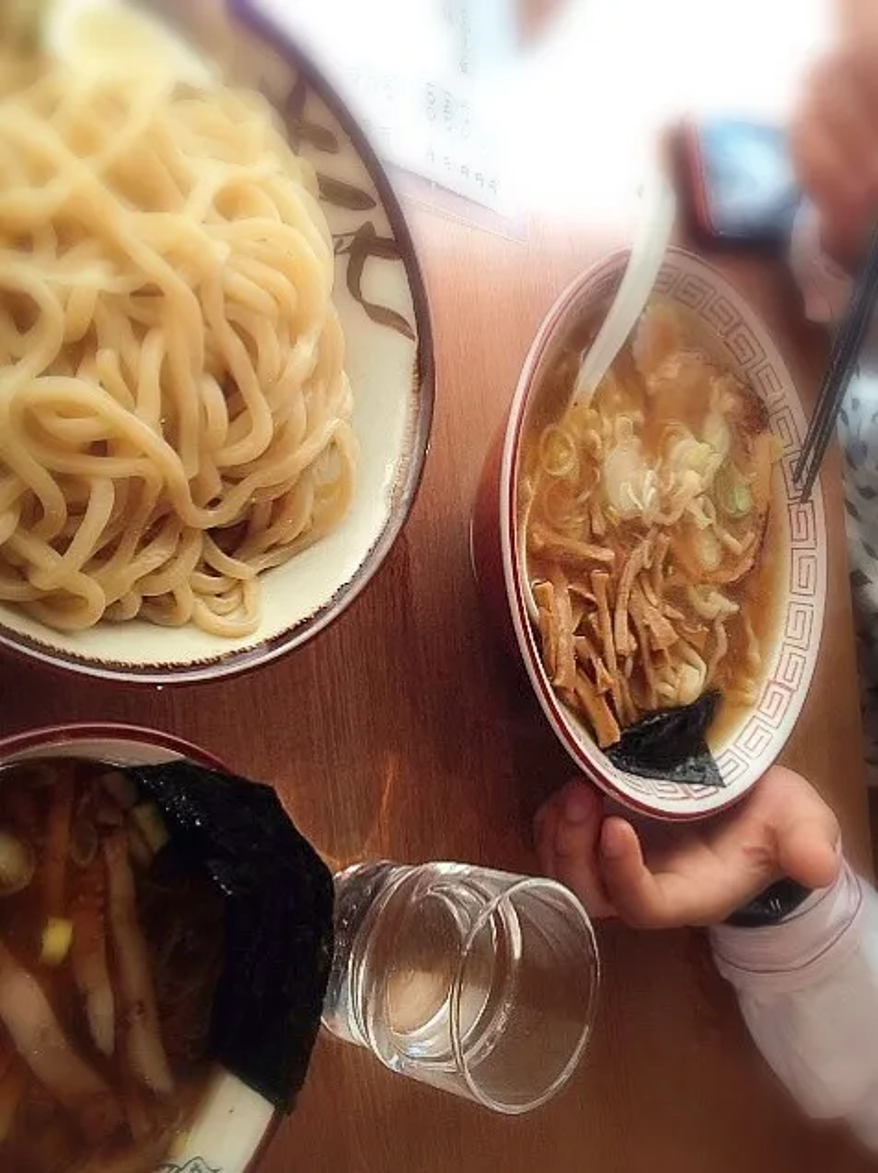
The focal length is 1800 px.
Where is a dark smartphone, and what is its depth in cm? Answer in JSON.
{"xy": [736, 181], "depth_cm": 69.1}
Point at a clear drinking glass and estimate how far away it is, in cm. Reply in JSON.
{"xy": [463, 978], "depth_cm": 58.6}
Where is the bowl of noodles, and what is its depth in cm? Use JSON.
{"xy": [657, 543], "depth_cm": 67.4}
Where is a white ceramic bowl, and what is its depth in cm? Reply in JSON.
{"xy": [788, 537], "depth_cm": 69.9}
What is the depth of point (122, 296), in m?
0.538
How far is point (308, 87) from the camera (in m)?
0.558
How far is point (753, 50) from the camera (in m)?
0.705
